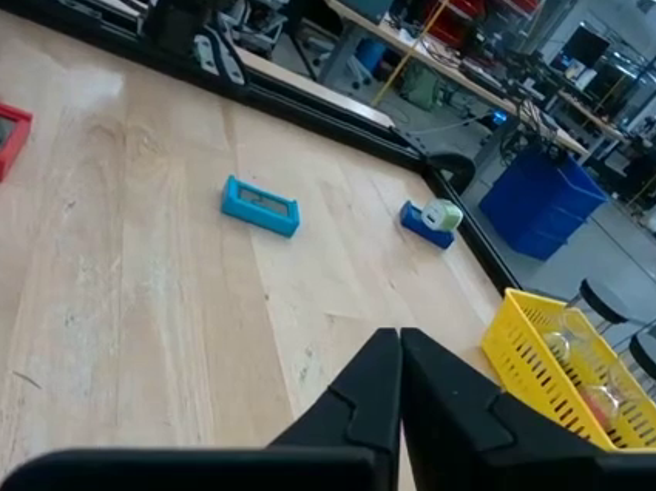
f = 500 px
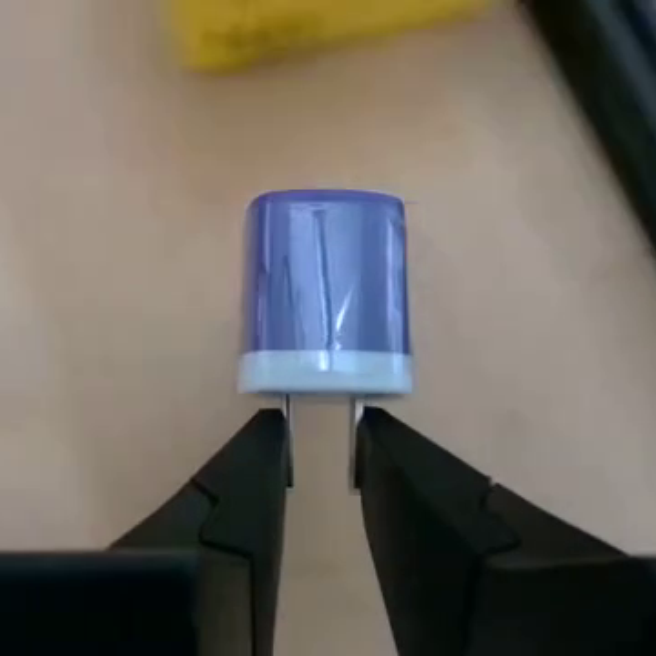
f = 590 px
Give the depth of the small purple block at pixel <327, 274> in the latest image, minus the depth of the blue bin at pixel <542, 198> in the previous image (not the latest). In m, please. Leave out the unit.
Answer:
-2.83
